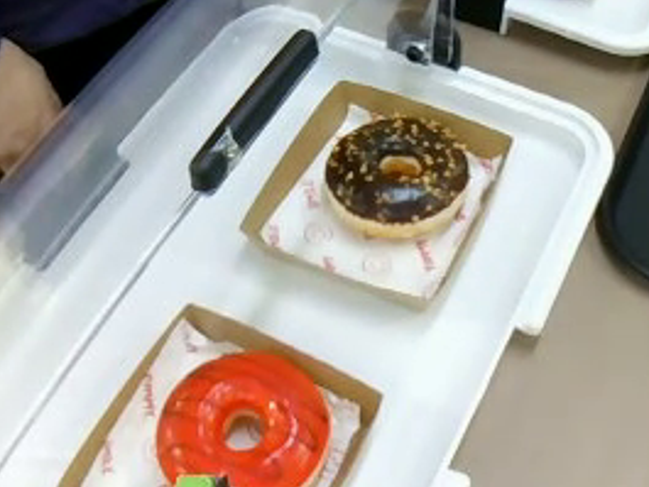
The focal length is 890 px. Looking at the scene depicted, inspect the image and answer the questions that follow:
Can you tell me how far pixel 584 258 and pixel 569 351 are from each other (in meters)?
0.070

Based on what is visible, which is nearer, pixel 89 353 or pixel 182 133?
pixel 89 353

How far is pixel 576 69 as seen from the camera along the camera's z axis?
657 millimetres

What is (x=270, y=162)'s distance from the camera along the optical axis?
2.023 feet

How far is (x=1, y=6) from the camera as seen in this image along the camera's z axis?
2.207 feet

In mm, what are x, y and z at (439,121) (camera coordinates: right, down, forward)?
(79, -85, 605)

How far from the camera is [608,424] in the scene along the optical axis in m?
0.495

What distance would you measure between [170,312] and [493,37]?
0.335 metres

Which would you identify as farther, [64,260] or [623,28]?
[623,28]

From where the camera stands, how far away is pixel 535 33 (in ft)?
2.237

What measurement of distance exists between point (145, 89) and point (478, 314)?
0.889 feet

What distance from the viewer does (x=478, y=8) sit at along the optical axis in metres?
0.670

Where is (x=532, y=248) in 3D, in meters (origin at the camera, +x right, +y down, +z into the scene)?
(0.134, 0.004, 0.563)

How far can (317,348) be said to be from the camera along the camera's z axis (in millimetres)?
533

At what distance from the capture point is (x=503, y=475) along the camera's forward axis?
484mm

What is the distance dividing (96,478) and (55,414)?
0.056m

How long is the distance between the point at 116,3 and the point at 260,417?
0.414 meters

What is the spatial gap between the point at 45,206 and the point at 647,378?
39.0cm

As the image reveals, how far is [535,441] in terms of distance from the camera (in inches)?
19.41

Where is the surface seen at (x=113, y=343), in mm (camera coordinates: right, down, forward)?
(-132, 63, 542)

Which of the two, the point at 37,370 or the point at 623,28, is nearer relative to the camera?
the point at 37,370
